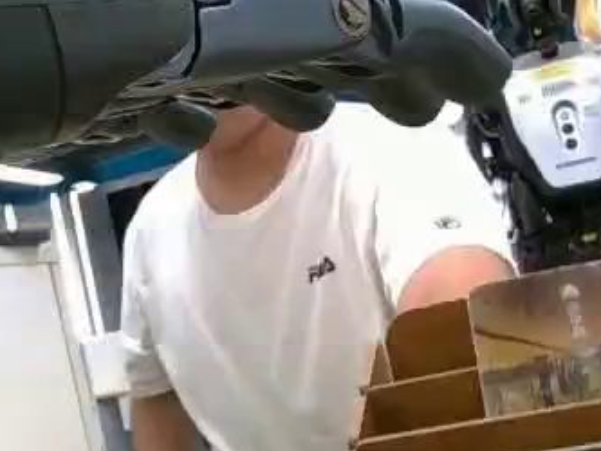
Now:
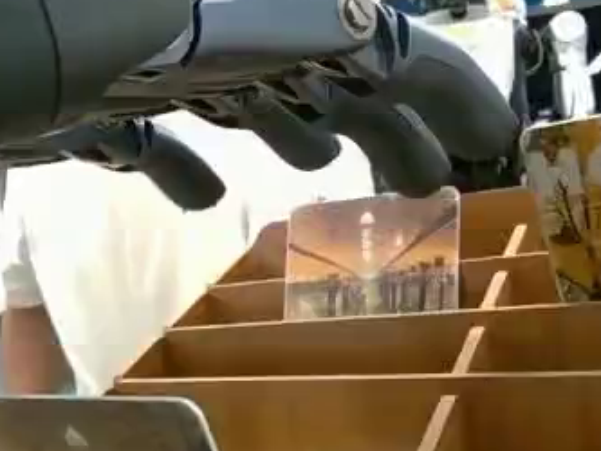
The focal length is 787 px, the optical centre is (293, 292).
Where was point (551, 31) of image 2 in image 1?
out of view
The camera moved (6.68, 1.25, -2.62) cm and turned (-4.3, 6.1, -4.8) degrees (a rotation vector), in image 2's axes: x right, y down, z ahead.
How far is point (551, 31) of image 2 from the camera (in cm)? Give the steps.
Same point in image 1: out of view, so can't triangulate
Estimated depth ≈ 204.5 cm
